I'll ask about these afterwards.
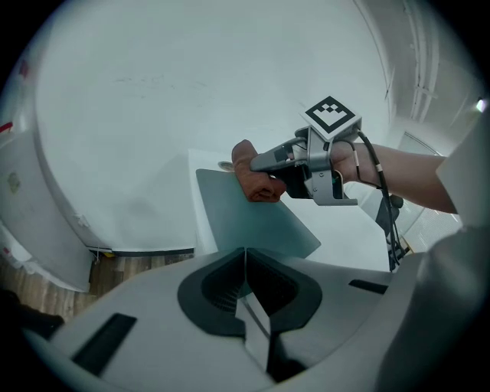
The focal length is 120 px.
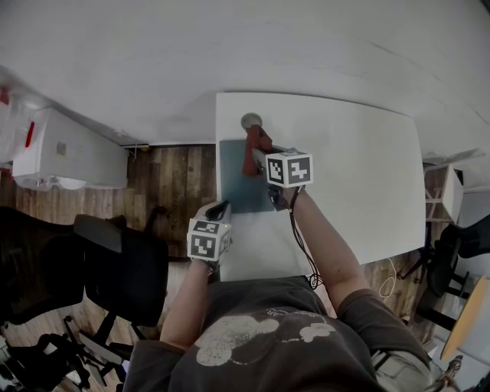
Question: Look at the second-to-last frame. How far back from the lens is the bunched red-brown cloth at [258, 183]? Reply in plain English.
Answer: Close to 202 millimetres.

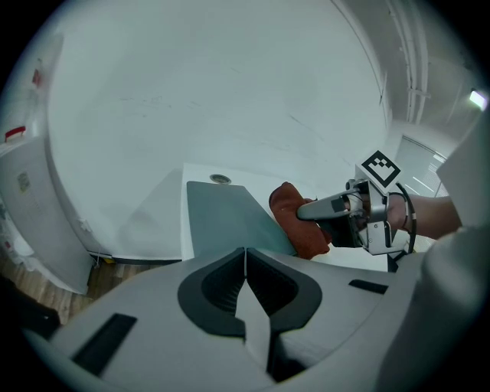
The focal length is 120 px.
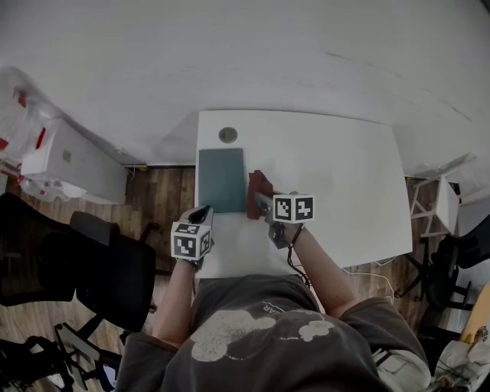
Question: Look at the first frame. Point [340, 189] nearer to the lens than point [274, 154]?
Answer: Yes

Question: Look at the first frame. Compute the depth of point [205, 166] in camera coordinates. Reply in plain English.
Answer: Roughly 276 millimetres from the viewpoint.

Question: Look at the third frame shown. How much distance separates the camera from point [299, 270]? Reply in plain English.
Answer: 64 millimetres or so.

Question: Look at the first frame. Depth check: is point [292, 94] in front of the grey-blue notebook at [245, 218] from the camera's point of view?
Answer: No

